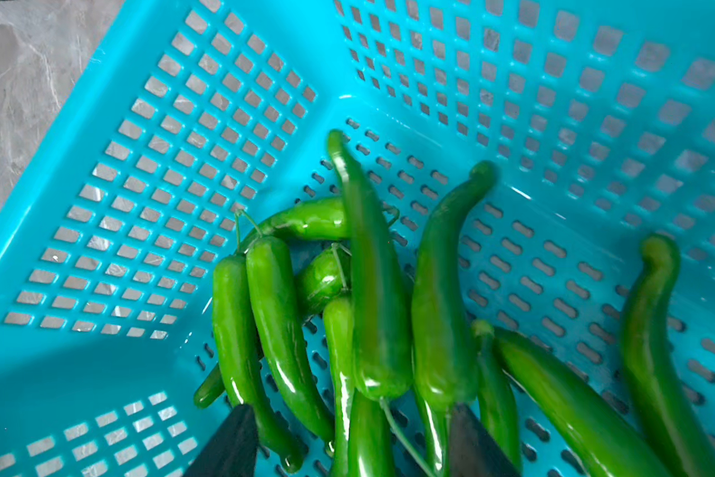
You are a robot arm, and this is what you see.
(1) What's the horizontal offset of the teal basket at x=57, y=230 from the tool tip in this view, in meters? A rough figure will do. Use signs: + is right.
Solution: -0.13
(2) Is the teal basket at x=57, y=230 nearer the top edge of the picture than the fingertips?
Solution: yes
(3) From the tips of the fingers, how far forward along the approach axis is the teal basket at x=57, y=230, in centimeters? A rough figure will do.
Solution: 8
